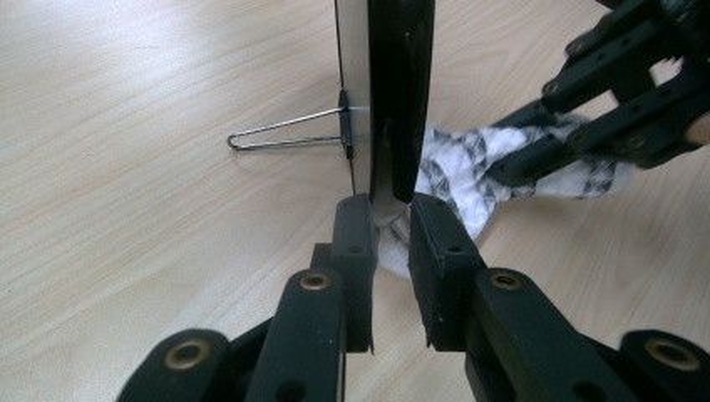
1. At which pixel can you see the cloth, and how far away, in centimetres?
(456, 168), 18.4 centimetres
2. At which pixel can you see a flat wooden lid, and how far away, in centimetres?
I can't see the flat wooden lid here.
3. Pixel (252, 86) — depth?
roughly 25.3 centimetres
